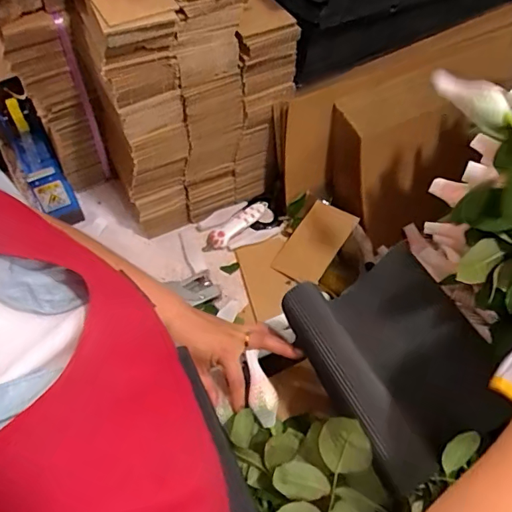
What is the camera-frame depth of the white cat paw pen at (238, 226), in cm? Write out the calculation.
Opposite edges: (207, 248), (264, 202)
Real size parallel to the image plane ≈ 12.1 cm
Apparent size = √((264 − 207)² + (248 − 202)²) = 73 px
Focal length ≈ 450 px
Depth = focal length × real size ÷ apparent size = 450 × 12.1 ÷ 73 = 74.6 cm
